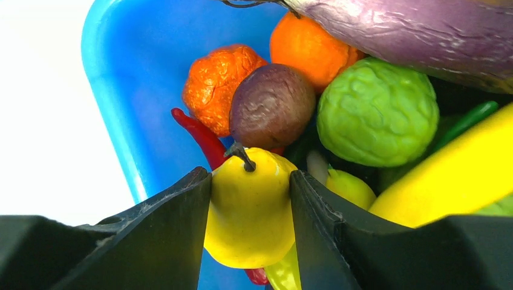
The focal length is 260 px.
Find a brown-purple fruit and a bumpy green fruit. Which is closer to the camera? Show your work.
Brown-purple fruit: at (273, 103), depth ≈ 16.5 cm
Bumpy green fruit: at (378, 116), depth ≈ 14.4 cm
Comparison: 14.4 < 16.5
Closer: bumpy green fruit
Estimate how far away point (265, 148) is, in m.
0.175
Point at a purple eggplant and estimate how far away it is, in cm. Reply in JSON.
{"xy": [444, 37], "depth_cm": 11.9}
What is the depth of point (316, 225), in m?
0.087
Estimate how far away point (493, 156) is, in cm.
12.9
